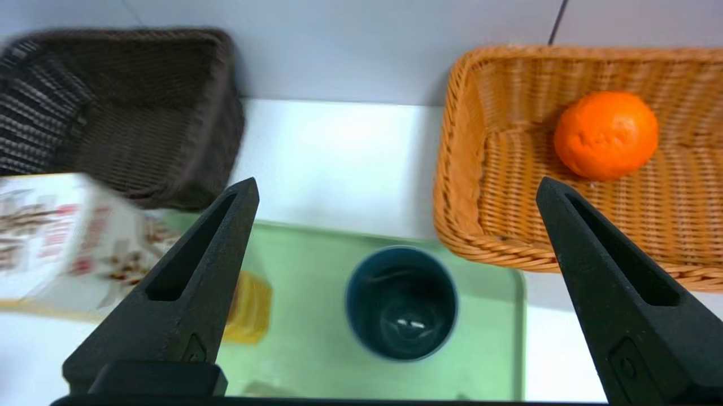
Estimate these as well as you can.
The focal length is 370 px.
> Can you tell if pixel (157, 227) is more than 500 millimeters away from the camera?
No
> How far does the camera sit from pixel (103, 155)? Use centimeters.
Around 46.5 centimeters
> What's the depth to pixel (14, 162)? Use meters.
Around 0.417 meters
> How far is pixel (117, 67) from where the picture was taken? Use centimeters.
Around 43.3 centimeters
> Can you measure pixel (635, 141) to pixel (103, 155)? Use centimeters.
Around 57.4 centimeters
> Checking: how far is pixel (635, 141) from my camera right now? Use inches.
Around 10.9 inches
